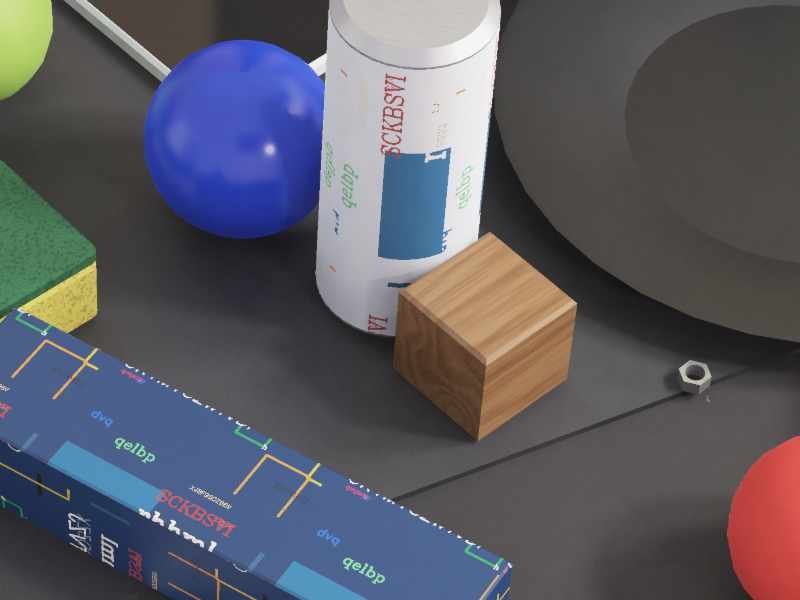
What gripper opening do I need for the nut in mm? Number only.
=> 11
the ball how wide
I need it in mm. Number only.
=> 60
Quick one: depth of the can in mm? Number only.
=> 1036
